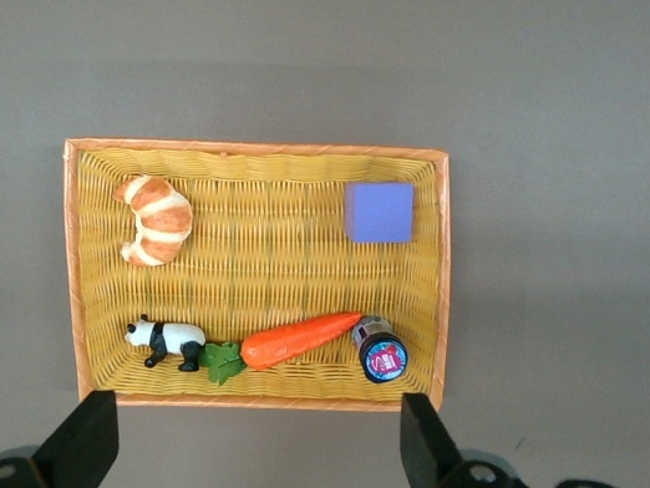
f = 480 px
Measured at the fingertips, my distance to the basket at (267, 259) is forty centimetres.
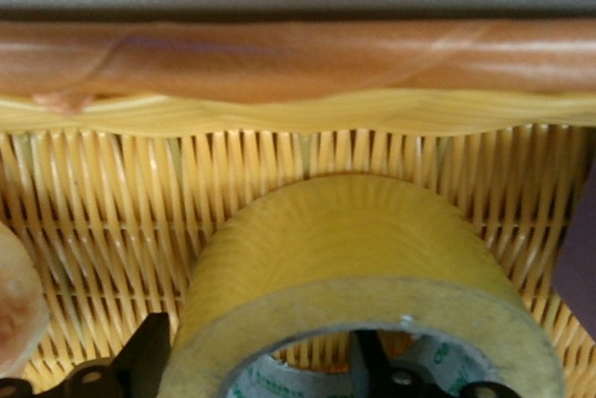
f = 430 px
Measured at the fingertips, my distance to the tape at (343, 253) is eight centimetres.
